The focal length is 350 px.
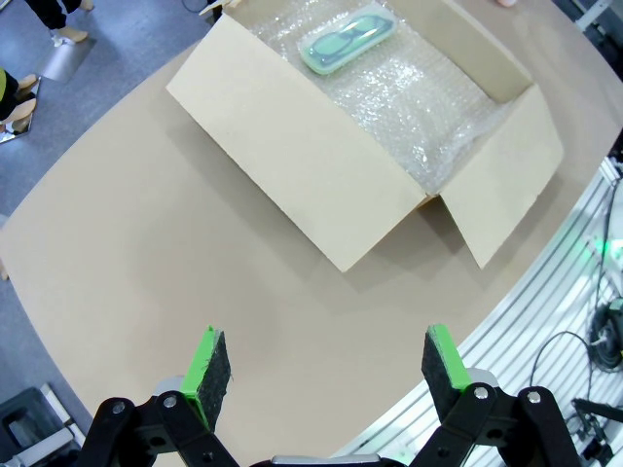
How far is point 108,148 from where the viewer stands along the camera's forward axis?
45.6cm

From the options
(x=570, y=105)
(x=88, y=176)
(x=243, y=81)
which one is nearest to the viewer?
(x=243, y=81)

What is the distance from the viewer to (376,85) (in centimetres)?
47.2

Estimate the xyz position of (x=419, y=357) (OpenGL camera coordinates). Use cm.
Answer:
(14.3, -15.8, -43.6)

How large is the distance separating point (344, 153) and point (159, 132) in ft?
0.902

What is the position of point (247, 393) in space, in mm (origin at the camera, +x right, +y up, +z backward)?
(-82, -200, -422)

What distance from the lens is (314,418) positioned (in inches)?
16.58

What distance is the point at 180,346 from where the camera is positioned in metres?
0.426

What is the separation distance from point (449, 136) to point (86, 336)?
59.5cm

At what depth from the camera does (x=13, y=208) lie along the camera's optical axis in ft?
4.339

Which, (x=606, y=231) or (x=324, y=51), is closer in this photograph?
(x=324, y=51)

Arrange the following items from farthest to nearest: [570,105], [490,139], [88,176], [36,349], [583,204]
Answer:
[36,349]
[583,204]
[570,105]
[88,176]
[490,139]

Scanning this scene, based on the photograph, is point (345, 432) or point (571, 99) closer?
point (345, 432)

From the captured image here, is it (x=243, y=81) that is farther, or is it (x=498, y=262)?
(x=498, y=262)

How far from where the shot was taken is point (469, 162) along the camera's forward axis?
1.161ft

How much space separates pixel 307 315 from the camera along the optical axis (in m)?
0.438

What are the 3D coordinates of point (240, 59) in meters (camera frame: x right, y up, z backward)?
(-0.085, 0.218, -0.387)

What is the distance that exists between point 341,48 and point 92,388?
0.606 m

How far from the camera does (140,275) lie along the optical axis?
435mm

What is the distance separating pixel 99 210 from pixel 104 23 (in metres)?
1.769

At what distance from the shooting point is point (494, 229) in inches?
15.31

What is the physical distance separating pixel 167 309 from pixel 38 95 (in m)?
1.851

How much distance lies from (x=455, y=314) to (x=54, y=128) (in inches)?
73.78
